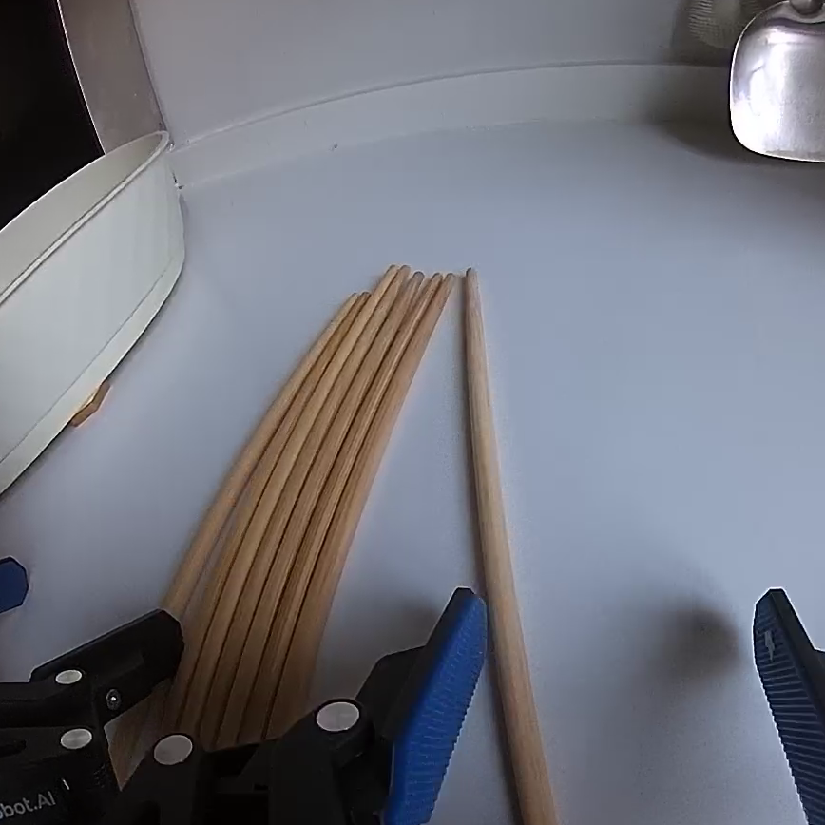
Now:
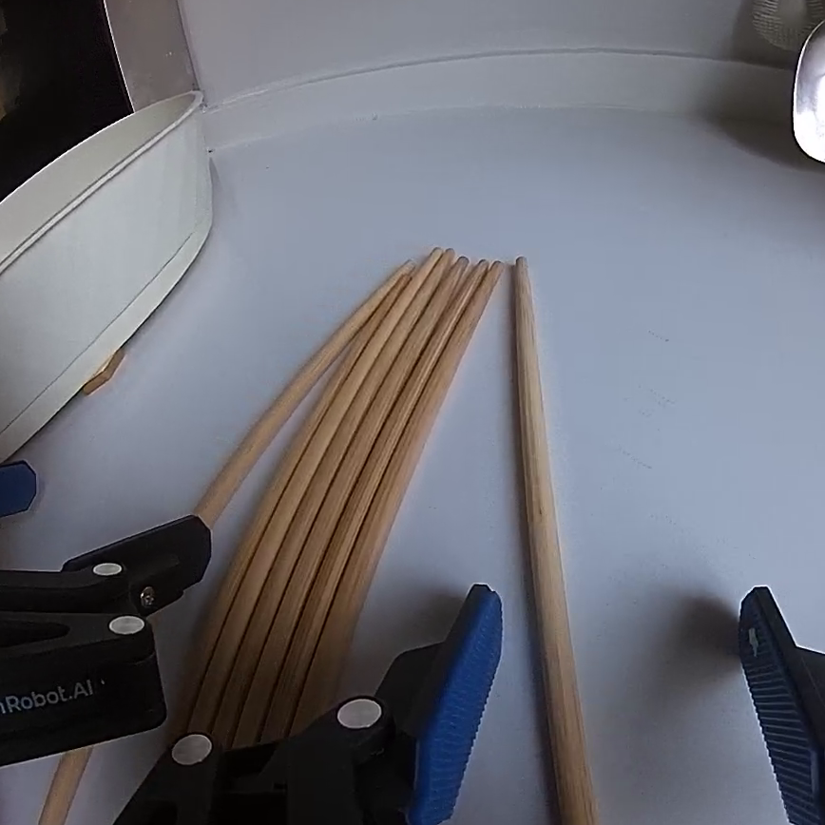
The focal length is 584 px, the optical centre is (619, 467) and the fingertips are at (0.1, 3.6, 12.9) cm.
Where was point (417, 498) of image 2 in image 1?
[377, 502]
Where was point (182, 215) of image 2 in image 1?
[156, 251]
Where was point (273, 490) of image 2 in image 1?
[248, 505]
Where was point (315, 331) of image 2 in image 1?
[283, 354]
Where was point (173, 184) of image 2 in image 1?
[146, 222]
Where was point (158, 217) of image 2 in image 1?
[133, 254]
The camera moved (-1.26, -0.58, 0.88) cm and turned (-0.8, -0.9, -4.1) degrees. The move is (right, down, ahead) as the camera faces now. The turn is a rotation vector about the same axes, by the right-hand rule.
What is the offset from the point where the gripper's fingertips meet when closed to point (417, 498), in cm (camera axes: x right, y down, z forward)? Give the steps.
Same point in image 1: (377, 502)
Lens distortion: too large to triangulate
Depth ≈ 14.7 cm
Right of the camera ≈ -5.3 cm
Down from the camera ≈ 0.8 cm
Offset = (right, down, depth) − fingertips = (-5.3, 0.8, 14.7) − (0.1, 3.6, 12.9) = (-5.4, -2.8, 1.8) cm
Between the fingers? no
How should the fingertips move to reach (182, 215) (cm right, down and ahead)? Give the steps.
Same point in image 1: (156, 251)
Lens distortion: too large to triangulate
Depth ≈ 19.8 cm
Right of the camera ≈ -20.5 cm
Down from the camera ≈ -11.9 cm
Offset = (right, down, depth) − fingertips = (-20.5, -11.9, 19.8) − (0.1, 3.6, 12.9) = (-20.6, -15.5, 6.9) cm
Between the fingers? no
